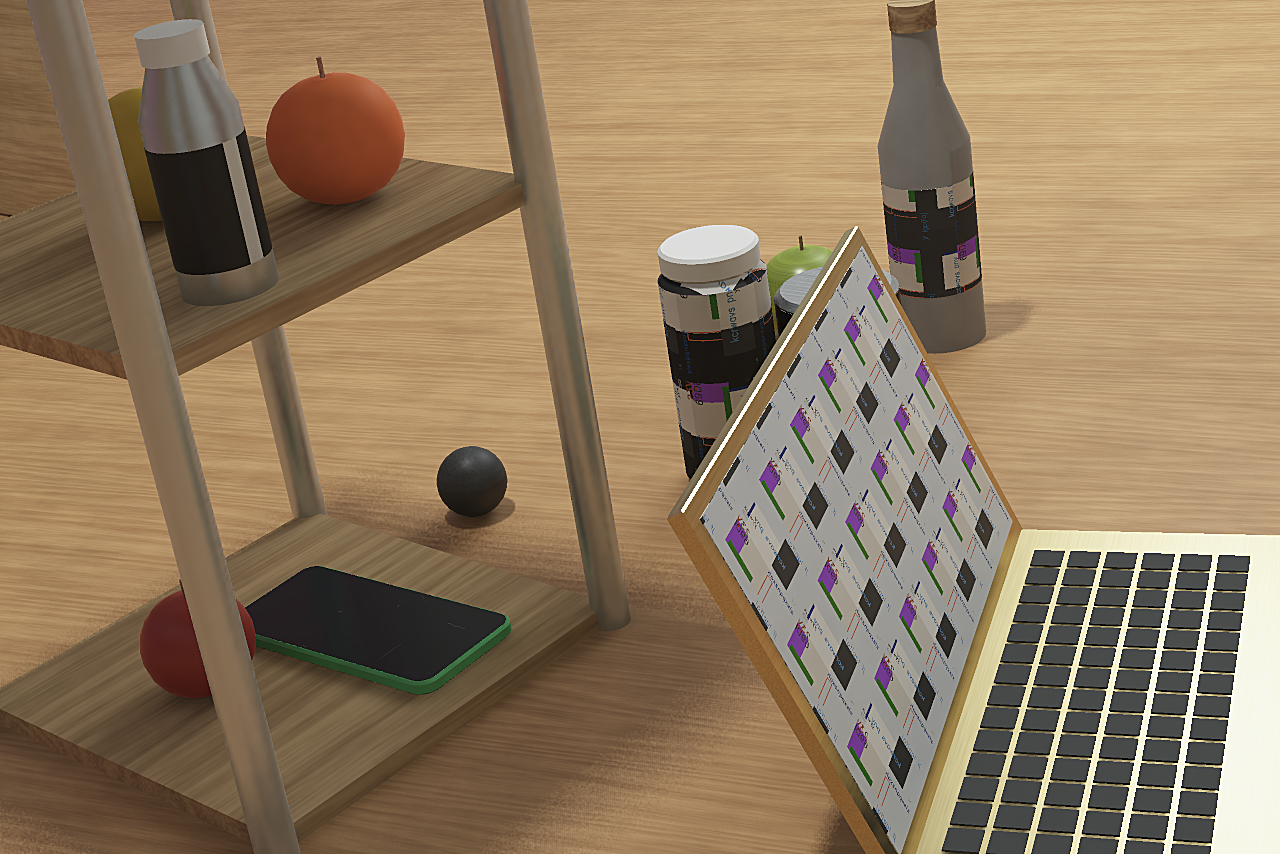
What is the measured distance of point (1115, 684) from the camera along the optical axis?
101.4 centimetres

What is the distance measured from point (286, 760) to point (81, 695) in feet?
0.506

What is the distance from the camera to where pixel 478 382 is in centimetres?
149.0

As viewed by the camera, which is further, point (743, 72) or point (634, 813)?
point (743, 72)

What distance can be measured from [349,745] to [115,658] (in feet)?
0.617

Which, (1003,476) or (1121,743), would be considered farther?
(1003,476)

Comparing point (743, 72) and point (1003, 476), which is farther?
point (743, 72)

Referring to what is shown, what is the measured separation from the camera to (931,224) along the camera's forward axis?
138.3cm

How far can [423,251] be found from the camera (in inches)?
39.73

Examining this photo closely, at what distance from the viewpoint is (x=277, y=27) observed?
8.400 ft

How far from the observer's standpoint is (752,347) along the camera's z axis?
1.240 meters

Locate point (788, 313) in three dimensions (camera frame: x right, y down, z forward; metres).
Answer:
(0.086, -0.066, 1.246)

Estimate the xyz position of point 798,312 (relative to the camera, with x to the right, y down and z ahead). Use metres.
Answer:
(0.076, -0.055, 1.026)

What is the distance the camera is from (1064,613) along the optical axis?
107.9 centimetres

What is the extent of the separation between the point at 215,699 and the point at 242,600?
0.263m

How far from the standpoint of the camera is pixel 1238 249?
4.953 feet

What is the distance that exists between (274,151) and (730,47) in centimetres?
120.7

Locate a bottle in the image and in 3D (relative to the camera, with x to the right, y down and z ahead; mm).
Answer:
(929, 190), at (186, -152, 1373)
